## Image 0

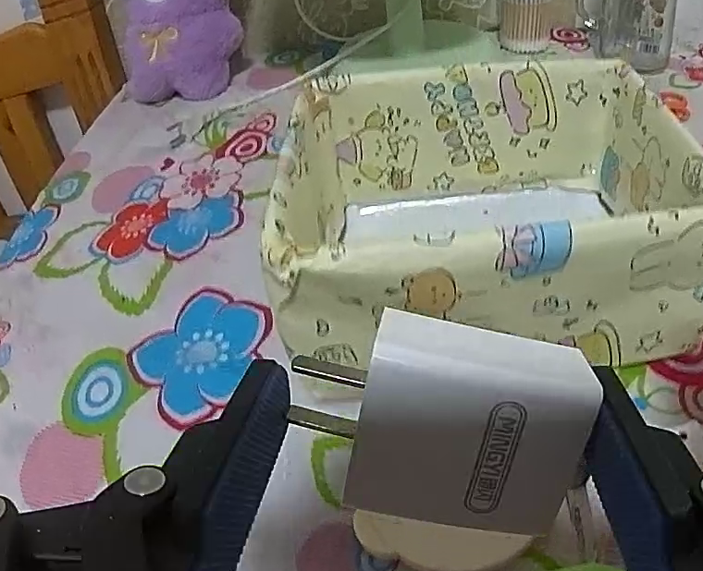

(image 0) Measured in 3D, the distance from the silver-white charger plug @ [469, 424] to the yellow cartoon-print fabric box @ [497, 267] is 0.107 m.
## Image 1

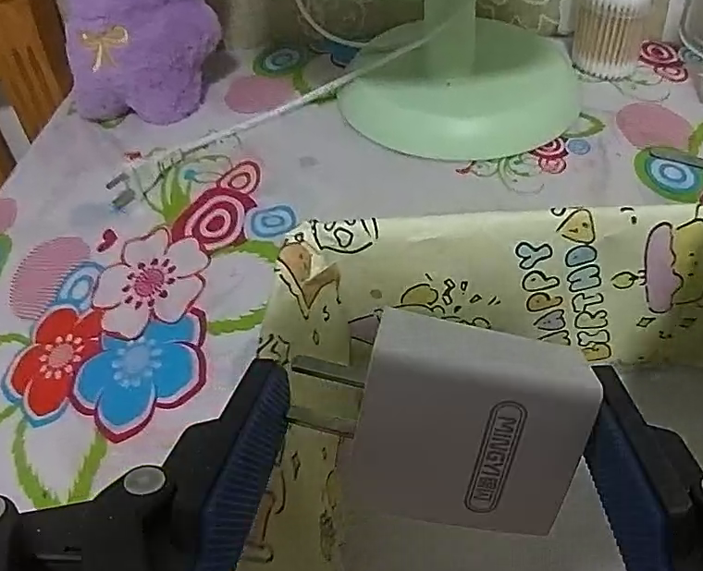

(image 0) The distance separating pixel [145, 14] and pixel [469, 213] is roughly 0.394 m.
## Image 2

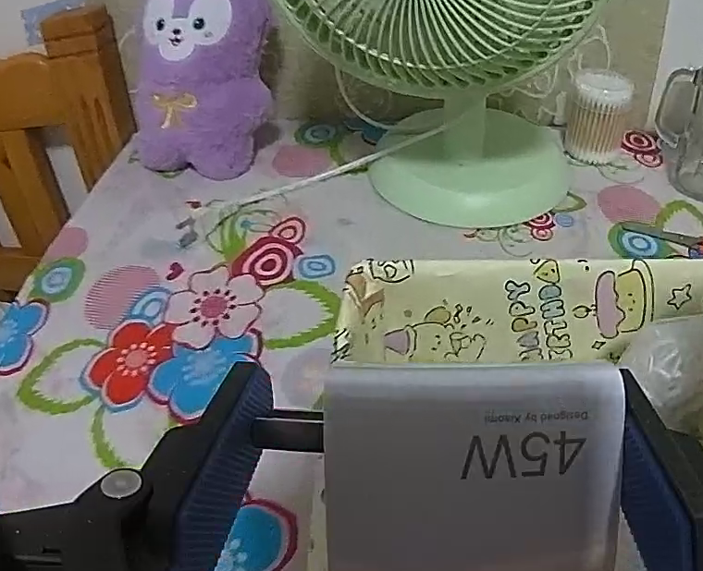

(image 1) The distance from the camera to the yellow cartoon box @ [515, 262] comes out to 0.171 m.
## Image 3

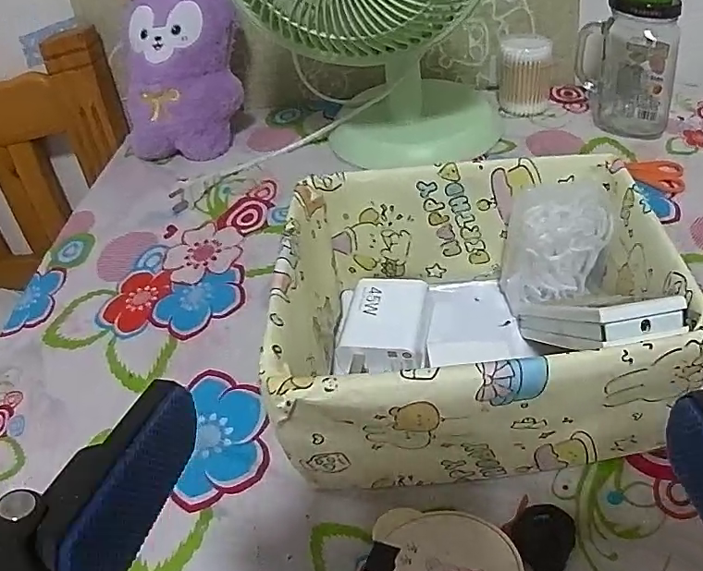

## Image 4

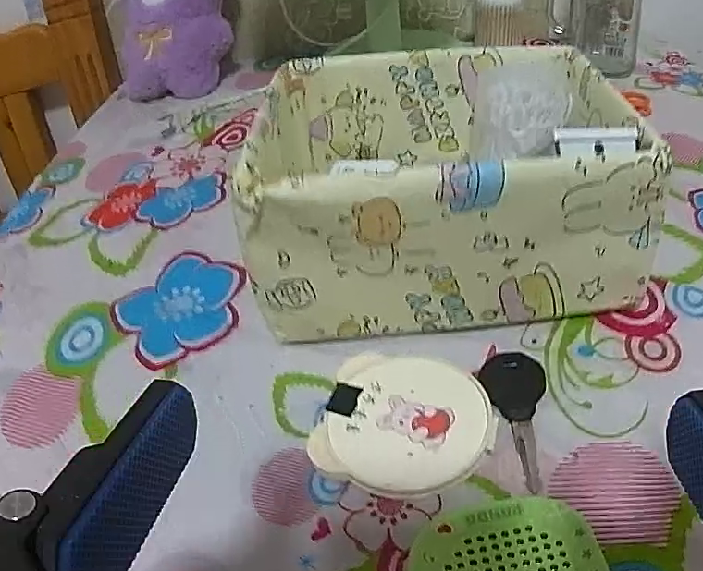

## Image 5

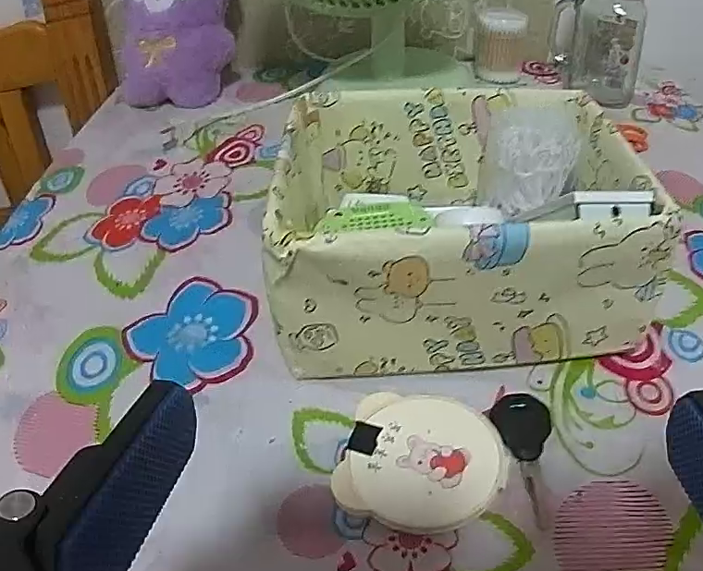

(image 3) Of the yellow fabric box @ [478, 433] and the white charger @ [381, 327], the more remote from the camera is the white charger.
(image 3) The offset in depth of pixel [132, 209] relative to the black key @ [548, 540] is 0.277 m.
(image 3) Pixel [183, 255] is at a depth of 0.459 m.
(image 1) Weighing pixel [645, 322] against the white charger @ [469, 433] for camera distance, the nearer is the white charger @ [469, 433].
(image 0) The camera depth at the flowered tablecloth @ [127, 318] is 0.339 m.
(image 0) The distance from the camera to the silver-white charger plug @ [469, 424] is 0.102 m.
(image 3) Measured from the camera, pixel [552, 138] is 0.515 m away.
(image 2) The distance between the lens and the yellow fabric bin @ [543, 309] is 0.257 m.
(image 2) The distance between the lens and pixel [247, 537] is 0.262 m.
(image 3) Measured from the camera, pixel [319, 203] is 0.329 m away.
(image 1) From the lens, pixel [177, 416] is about 0.247 m away.
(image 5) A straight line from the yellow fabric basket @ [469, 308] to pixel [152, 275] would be 0.226 m long.
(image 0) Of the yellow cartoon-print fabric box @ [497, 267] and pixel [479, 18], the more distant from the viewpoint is pixel [479, 18].
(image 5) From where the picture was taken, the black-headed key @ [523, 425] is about 0.270 m away.
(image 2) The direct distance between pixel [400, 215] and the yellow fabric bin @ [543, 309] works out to 0.203 m.
